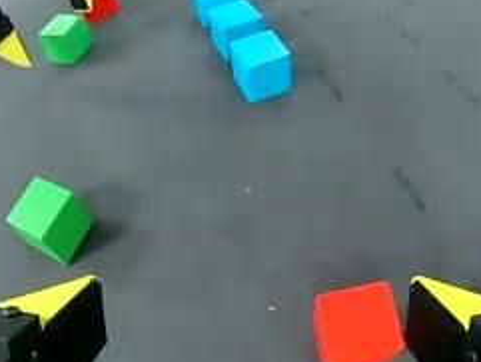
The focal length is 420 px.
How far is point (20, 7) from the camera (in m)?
0.39
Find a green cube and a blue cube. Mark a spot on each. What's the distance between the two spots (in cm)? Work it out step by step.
Green cube: at (50, 219), depth ≈ 18.5 cm
Blue cube: at (260, 59), depth ≈ 25.1 cm
Difference in the image plane ≈ 13.4 cm
Depth difference = 25.1 − 18.5 = 6.6 cm
Total distance = √(difference in the image plane² + depth difference²) = √(13.4² + 6.6²) = 14.9 cm
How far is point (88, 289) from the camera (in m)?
0.10
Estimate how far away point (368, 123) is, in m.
0.25
